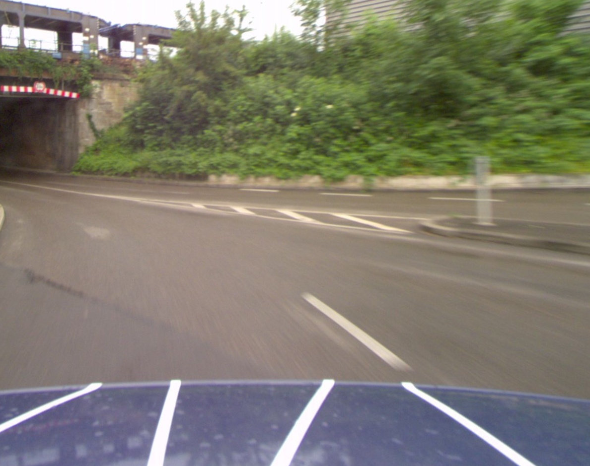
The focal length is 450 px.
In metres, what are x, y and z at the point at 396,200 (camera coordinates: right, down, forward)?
(2.82, -1.07, 15.00)

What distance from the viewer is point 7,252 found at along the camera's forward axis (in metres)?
6.90

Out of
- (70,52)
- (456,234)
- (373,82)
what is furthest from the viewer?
(70,52)

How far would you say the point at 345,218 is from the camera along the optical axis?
10648mm

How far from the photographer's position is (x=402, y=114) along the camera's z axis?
17.0 meters

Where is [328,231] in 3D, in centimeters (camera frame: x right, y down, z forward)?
(52, -7, 927)

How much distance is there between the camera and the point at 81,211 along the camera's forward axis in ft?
38.3

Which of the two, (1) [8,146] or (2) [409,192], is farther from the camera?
(1) [8,146]

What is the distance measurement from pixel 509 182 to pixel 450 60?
395 centimetres

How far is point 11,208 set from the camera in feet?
40.9

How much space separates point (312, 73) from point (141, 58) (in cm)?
1187

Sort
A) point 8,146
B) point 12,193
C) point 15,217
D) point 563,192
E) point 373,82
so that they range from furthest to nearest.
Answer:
1. point 8,146
2. point 373,82
3. point 12,193
4. point 563,192
5. point 15,217

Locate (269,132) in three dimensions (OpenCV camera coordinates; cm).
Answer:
(-105, -388, 1753)

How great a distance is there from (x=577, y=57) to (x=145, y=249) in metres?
17.4

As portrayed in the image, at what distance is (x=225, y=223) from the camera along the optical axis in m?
9.89

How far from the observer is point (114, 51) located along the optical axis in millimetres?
22677

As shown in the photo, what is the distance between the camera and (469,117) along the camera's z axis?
16362 mm

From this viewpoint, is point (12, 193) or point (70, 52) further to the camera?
point (70, 52)

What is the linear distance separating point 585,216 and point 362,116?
7.49m

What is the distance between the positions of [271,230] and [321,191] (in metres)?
6.26

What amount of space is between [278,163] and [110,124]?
12.0 m

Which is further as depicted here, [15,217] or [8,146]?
[8,146]

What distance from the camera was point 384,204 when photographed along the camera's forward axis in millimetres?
13242
